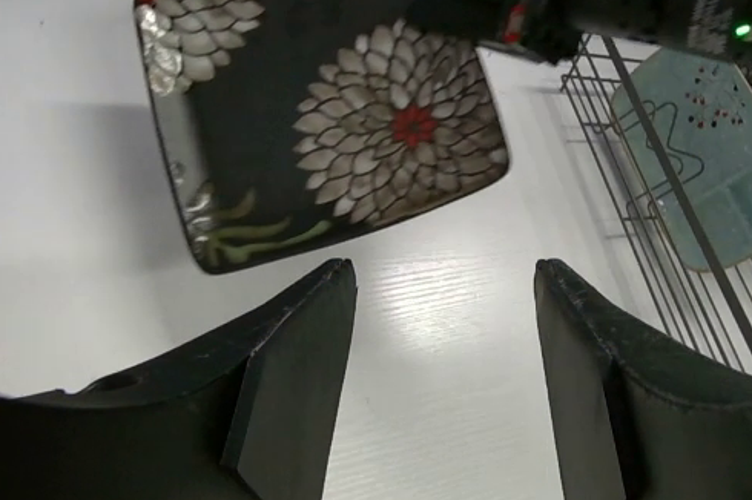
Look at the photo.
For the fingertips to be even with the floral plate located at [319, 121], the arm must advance 17 cm.
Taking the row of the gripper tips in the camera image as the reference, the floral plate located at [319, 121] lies above it.
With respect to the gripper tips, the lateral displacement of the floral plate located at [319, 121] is 8 cm to the left.
